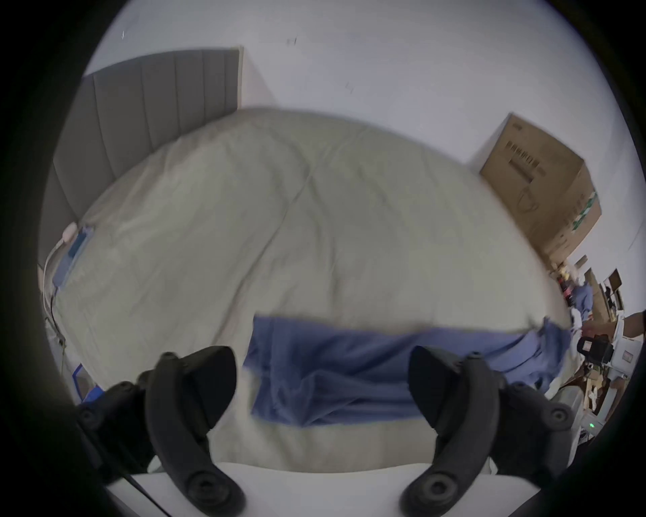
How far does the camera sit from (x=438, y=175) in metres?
0.53

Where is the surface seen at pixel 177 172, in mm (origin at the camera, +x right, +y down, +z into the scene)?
(-325, -193, 316)

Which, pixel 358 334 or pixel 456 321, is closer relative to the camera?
pixel 358 334

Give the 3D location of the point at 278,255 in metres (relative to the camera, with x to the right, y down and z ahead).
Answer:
(-0.056, -0.004, 0.231)

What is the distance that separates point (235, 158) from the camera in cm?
36.6

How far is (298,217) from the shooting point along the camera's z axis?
0.28m

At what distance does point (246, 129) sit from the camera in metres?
0.51

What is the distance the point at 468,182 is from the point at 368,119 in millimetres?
593

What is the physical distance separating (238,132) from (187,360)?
2.149ft

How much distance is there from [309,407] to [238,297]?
132mm

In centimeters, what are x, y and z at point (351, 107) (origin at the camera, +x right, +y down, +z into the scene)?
(14.2, -78.1, 77.6)

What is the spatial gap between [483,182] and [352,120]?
2.587 ft

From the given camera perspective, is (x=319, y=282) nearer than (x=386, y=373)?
No

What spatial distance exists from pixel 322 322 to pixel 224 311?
0.10 metres

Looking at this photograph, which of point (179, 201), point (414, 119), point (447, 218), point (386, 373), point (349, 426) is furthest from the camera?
point (414, 119)

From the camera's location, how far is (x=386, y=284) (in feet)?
0.77

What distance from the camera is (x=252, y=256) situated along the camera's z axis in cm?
22.3

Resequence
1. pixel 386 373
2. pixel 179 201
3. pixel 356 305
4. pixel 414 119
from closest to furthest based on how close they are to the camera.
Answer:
1. pixel 386 373
2. pixel 356 305
3. pixel 179 201
4. pixel 414 119

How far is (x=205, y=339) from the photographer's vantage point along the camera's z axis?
0.16 m

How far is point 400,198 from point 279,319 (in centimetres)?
33.5

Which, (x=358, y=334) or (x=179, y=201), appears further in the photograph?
(x=179, y=201)

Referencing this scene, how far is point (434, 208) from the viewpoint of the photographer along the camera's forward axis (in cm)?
38.1

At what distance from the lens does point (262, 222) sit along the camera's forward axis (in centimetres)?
25.9
